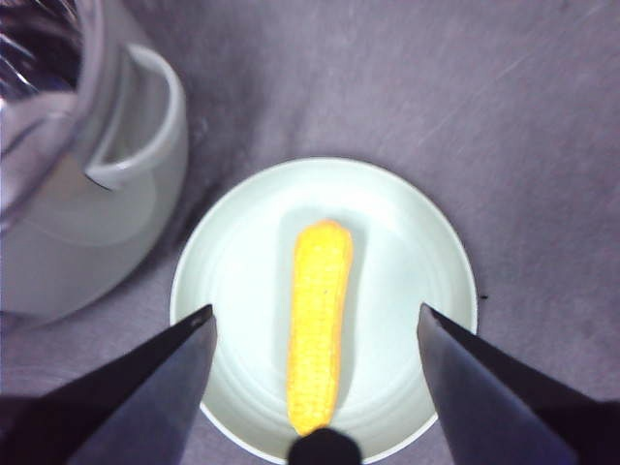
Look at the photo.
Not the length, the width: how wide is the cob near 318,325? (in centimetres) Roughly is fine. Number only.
3
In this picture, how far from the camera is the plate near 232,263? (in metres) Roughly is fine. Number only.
0.32
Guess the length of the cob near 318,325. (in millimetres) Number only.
130
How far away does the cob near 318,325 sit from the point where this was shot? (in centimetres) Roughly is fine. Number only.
27
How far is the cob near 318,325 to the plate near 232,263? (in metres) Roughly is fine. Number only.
0.09
